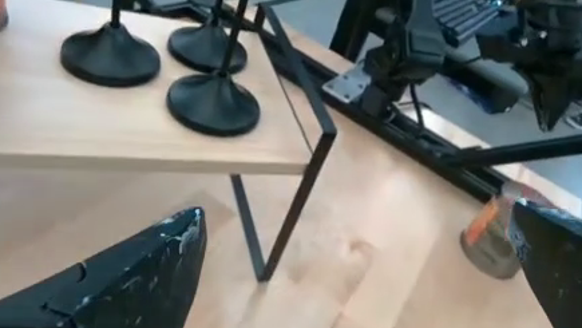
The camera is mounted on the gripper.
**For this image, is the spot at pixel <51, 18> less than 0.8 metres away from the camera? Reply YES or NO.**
YES.

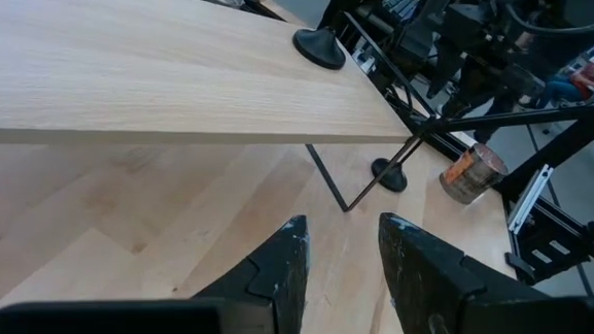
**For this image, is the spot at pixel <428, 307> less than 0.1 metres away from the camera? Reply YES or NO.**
YES.

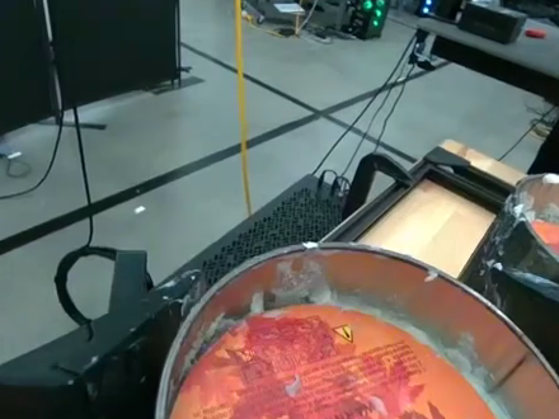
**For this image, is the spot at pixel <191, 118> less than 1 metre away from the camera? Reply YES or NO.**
NO.

